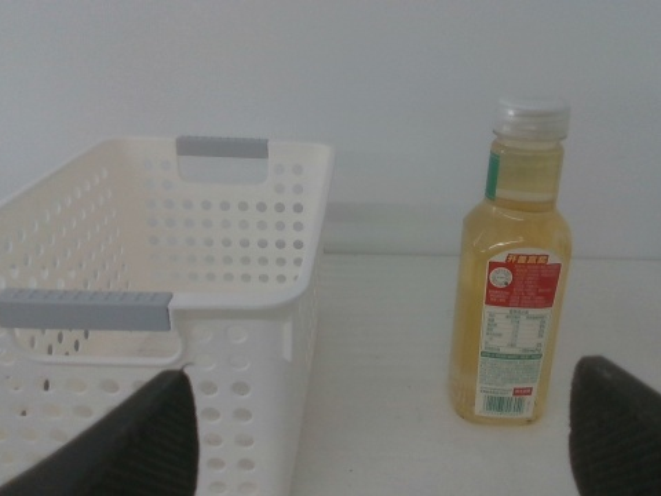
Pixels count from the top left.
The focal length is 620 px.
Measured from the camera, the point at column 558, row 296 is 355 mm away.
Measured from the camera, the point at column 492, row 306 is 360 mm away.
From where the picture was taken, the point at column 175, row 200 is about 511 mm away.
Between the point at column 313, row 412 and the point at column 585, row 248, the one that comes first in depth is the point at column 313, row 412.
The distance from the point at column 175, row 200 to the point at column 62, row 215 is 103 mm.
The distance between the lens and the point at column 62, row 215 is 424 mm.
